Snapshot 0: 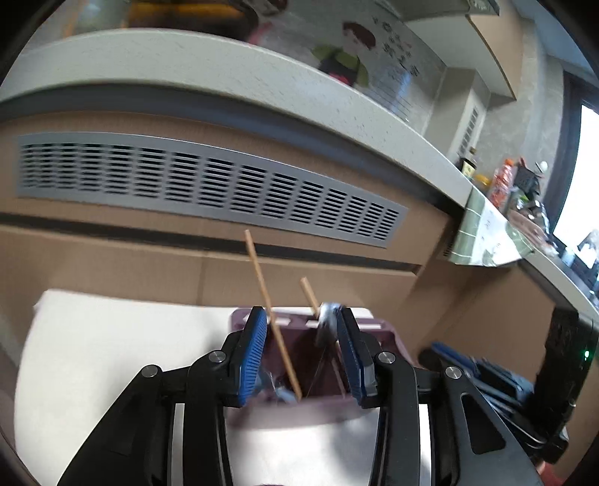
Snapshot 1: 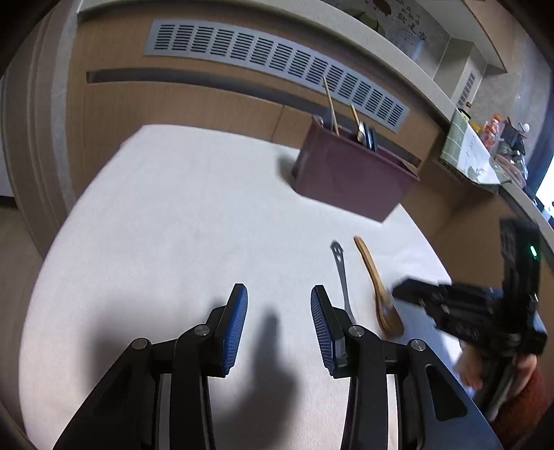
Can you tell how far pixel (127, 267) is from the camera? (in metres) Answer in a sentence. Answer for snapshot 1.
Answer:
The depth of pixel (127, 267) is 0.141 m.
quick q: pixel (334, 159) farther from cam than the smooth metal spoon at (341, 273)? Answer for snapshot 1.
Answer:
yep
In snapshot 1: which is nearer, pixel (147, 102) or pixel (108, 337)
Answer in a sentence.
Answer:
From the camera's viewpoint, the closer of pixel (147, 102) and pixel (108, 337) is pixel (108, 337).
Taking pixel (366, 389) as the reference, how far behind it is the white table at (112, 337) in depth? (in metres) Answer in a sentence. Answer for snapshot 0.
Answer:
Seen from the camera, the white table at (112, 337) lies further off than pixel (366, 389) by about 0.134 m.
